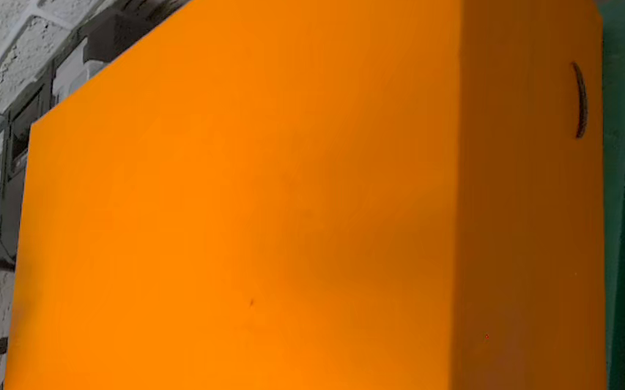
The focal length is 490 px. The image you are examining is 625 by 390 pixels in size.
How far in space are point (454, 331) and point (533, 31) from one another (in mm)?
94

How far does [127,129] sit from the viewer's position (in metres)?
0.243

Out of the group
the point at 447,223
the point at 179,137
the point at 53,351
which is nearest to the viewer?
the point at 447,223

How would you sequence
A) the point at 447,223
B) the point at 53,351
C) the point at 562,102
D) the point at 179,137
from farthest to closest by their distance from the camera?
the point at 53,351
the point at 179,137
the point at 562,102
the point at 447,223

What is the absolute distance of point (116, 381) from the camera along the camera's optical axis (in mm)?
209

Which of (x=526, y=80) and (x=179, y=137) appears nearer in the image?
(x=526, y=80)

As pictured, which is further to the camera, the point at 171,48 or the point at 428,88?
the point at 171,48

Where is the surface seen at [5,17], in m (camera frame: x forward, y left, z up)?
(0.558, 0.334, 0.177)

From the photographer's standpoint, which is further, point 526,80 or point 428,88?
point 526,80

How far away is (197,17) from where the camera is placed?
21.3 centimetres

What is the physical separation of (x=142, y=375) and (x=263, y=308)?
0.077 m

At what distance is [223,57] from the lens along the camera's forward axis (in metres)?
0.195

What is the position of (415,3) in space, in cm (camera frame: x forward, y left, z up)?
(13.9, -2.7, 4.6)

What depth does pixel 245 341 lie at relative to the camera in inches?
6.11

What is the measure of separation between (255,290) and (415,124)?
6.9cm

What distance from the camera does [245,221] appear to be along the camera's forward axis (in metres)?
0.167

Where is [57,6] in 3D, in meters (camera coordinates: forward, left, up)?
(0.538, 0.266, 0.180)

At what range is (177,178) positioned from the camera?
202 millimetres

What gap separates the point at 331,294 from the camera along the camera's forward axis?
0.446 feet

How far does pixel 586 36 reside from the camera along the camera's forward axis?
19.2 cm

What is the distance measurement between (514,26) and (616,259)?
0.096 meters

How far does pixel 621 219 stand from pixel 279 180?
131mm

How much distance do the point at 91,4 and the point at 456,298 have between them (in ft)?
1.764
